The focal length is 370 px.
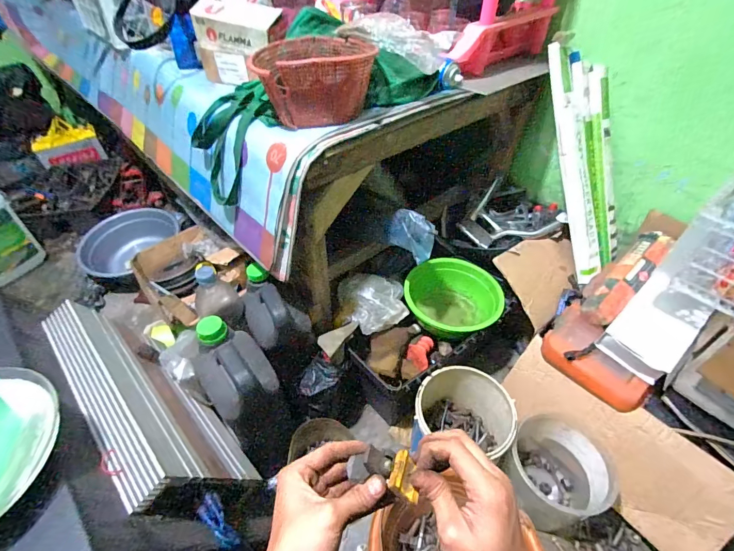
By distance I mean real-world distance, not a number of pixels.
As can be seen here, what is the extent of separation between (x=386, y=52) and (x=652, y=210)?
2.324 feet

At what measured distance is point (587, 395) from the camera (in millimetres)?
721

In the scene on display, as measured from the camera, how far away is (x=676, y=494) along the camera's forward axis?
0.625 metres

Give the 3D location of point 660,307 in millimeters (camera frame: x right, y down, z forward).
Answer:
(559, 60, 702)

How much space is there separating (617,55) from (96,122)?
1783mm

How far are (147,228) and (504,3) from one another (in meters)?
1.226

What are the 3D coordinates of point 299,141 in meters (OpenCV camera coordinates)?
(-0.104, -0.207, 0.572)

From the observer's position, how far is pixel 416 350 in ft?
2.538

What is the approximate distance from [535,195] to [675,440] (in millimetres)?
646

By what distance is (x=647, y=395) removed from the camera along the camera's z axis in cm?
69.0

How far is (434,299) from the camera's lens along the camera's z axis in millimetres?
916

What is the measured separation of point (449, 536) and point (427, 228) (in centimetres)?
53.6

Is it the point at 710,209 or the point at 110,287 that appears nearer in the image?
the point at 710,209

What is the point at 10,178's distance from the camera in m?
1.463

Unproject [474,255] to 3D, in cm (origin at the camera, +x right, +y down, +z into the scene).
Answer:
(26.1, -4.8, 89.8)

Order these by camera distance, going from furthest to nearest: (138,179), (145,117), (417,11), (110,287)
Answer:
(138,179) → (110,287) → (145,117) → (417,11)

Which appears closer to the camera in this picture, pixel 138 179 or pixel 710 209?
pixel 710 209

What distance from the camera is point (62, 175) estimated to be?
138.2 centimetres

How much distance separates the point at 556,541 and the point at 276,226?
0.752 m

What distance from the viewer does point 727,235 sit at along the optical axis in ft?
1.818

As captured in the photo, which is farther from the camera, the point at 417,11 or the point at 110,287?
the point at 110,287

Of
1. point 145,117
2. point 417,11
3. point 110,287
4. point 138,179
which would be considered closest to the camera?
point 417,11

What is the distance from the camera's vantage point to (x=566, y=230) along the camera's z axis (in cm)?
89.8
